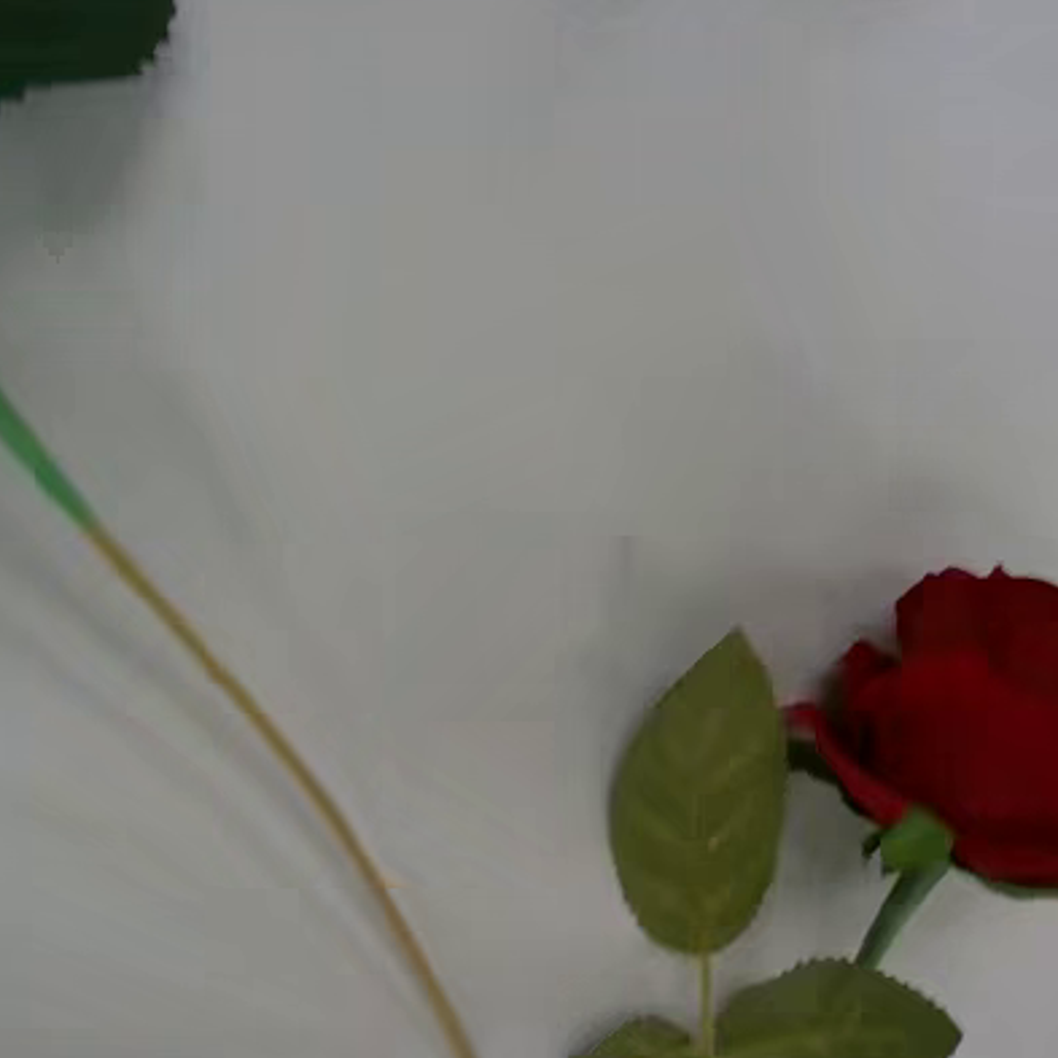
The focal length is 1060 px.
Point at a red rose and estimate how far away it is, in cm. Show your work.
Position in the image: (1029, 728)
Edges: (969, 869), (1020, 580)
Size in pixels = √((1020 − 969)² + (869 − 580)²) = 293 px
Real size ≈ 5.9 cm
Distance = focal length × real size / size in pixels = 1060 × 5.9 / 293 = 21.3 cm
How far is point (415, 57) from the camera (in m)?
0.207
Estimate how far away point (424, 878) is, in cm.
21.8
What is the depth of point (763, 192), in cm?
24.5
